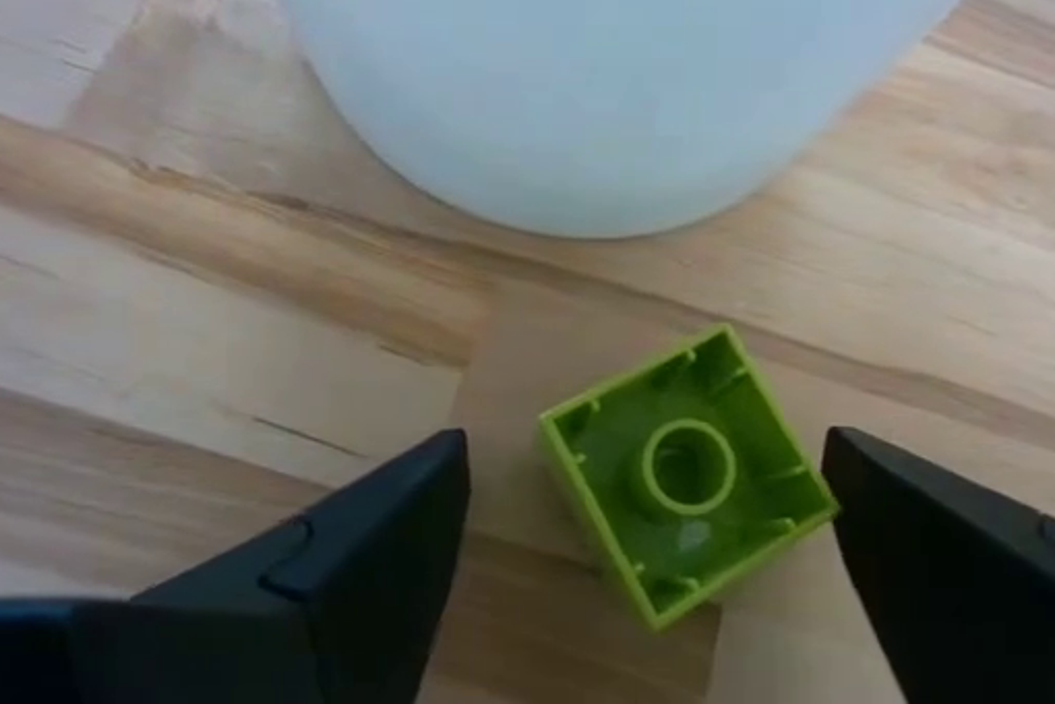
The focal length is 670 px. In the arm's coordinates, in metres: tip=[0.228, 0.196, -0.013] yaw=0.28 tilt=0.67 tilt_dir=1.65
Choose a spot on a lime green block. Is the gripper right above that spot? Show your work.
Lime green block: at (687, 473)
Going straight down, the gripper lands at: (653, 454)
Error right in the picture ≈ 0.003 m
Error up in the picture ≈ -0.003 m
Picture right, in the arm's axes = (cos(yaw), sin(yaw)) = (cos(0.28), sin(0.28)) = (0.961, 0.276)
Picture up, in the arm's axes = (-sin(yaw), cos(yaw)) = (-0.276, 0.961)
Move = error right × picture right + error up × picture up = 0.003 × (0.961, 0.276) + (-0.003) × (-0.276, 0.961) = (0.004, -0.002) m
New position = tip + move = (0.228, 0.196) + (0.004, -0.002) = (0.232, 0.194) m
Distance to move = √(0.004² + (-0.002)²) = 0.004 m
Lined up (within 0.02 m)? 0.004 < 0.02, so yes
